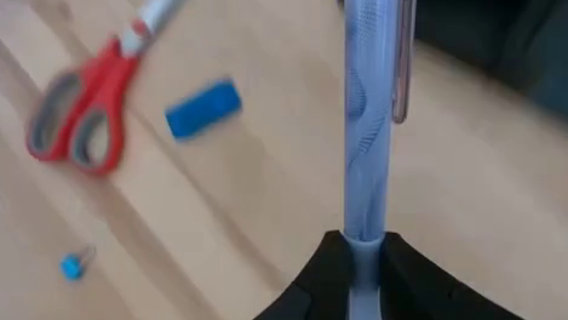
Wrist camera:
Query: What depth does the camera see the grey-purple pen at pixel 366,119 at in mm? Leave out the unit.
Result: 85
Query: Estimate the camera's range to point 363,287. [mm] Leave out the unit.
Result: 96
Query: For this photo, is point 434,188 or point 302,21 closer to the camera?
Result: point 434,188
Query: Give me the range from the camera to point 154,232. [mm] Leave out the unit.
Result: 269
